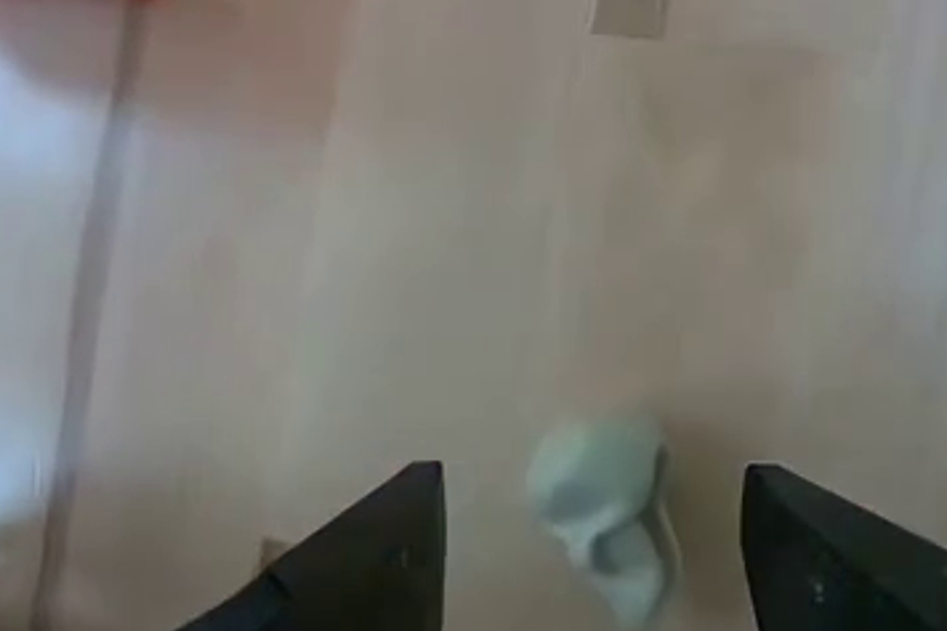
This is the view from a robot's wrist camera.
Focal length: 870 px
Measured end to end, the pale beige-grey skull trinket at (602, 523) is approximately 3 cm.
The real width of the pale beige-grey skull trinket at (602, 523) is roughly 2 cm.
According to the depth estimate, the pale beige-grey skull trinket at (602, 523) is 13 cm from the camera.
